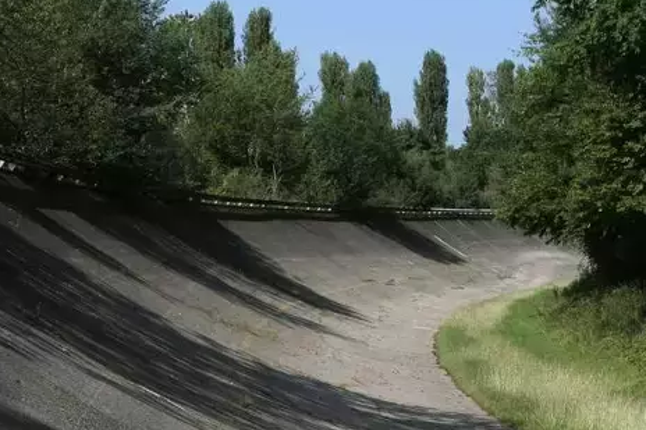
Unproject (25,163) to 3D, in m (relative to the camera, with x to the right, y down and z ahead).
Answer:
(-8.05, -1.41, 30.40)

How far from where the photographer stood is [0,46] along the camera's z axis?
34401mm

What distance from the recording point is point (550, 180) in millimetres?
37580

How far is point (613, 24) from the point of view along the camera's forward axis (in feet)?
112

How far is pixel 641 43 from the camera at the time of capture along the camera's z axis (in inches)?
1318

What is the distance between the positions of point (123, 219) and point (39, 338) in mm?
20771

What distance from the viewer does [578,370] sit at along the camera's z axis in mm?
26465

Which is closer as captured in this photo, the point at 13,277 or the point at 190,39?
the point at 13,277

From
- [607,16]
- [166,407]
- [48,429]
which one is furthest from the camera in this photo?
[607,16]

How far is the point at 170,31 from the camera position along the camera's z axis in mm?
51718

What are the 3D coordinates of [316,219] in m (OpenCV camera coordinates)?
(-0.37, 0.22, 60.21)

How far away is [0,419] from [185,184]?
37123 millimetres

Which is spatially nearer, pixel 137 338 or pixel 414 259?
pixel 137 338

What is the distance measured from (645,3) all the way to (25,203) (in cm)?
1789

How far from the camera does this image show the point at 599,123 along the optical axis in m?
33.1

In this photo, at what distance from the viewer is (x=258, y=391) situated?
18958 millimetres

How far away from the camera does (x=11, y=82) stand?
34.1 metres

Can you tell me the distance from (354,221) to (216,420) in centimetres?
5063

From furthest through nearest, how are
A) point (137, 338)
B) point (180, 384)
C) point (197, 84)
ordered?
point (197, 84) → point (137, 338) → point (180, 384)

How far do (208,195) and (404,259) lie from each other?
17798 millimetres

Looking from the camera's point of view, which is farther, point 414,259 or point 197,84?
point 414,259

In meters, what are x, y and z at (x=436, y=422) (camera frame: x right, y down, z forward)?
(1.83, 3.39, 18.96)

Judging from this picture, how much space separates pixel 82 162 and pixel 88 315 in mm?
16421
